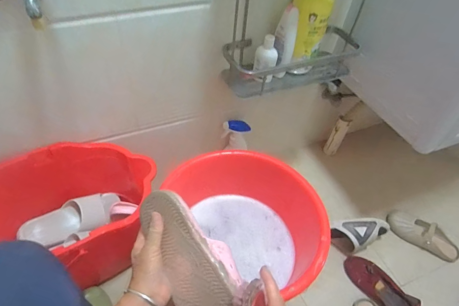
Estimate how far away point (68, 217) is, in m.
0.787
